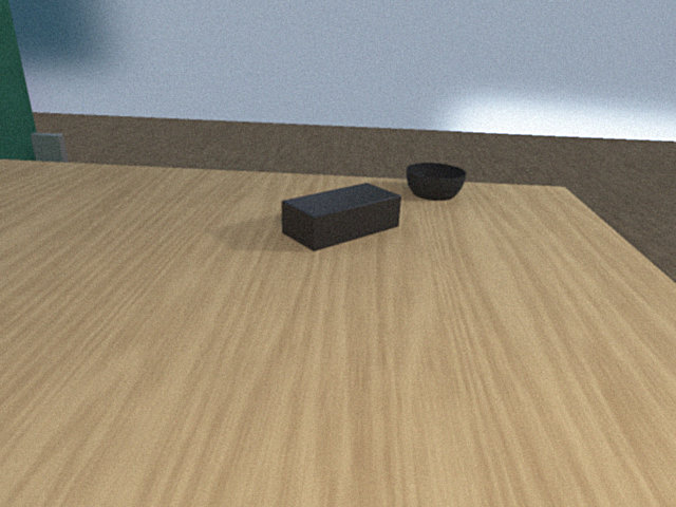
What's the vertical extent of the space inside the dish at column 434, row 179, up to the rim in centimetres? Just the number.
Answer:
2.6
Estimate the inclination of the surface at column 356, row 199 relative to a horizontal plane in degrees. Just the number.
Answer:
0
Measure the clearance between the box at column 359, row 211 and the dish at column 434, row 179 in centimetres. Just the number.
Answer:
7.8
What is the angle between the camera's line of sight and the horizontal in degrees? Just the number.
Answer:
25
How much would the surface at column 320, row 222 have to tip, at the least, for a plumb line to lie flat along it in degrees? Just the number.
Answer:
1
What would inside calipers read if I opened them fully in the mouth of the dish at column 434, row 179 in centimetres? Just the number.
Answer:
7.0
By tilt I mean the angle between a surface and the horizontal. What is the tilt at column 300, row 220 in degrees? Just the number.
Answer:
90
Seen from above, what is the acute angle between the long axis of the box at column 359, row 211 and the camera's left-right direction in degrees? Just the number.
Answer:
39
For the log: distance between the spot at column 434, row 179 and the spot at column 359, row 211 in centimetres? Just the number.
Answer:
14.5
